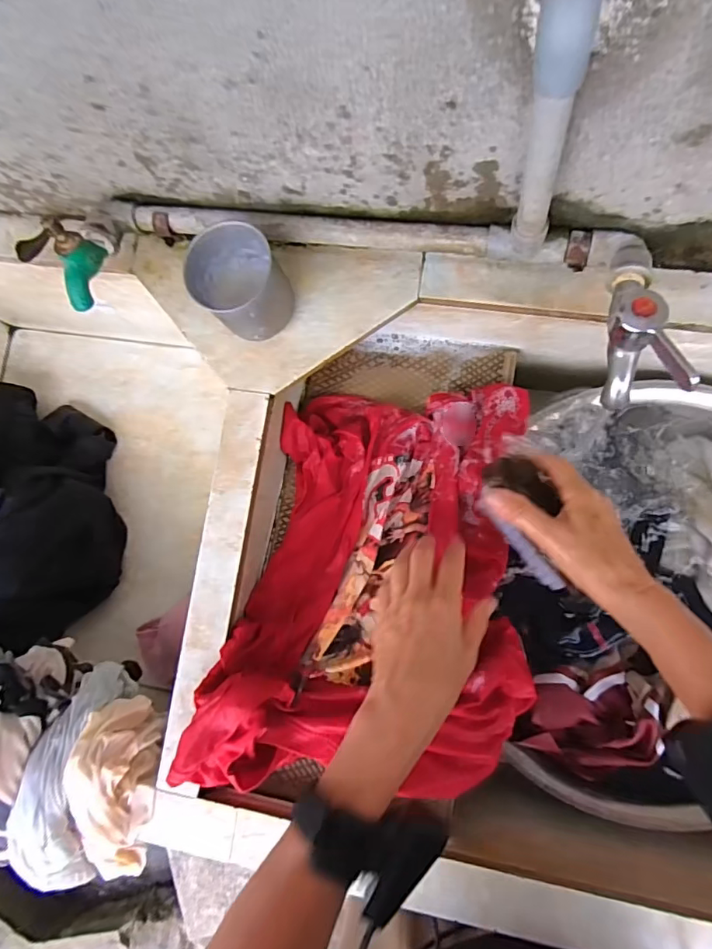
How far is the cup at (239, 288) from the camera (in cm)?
43.2
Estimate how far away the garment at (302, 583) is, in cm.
44.7
